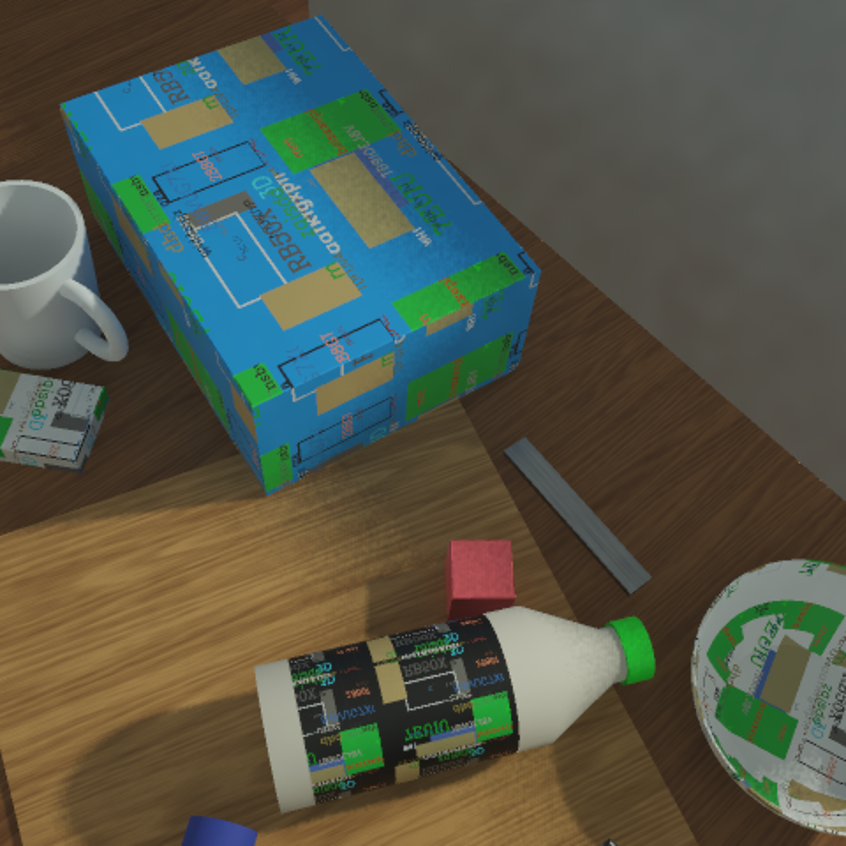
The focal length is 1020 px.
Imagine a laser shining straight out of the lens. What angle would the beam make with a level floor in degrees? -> 59
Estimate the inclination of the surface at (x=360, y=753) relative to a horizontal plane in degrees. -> 43
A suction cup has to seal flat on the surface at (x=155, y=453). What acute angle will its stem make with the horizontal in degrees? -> 90
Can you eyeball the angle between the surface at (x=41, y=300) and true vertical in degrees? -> 4
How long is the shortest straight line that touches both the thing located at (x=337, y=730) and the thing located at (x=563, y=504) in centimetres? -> 4
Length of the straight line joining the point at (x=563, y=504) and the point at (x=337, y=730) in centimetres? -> 19
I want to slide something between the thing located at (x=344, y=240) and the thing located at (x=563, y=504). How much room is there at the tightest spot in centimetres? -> 4
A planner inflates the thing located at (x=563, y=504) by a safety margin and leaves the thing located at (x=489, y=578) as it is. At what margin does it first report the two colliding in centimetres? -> 4
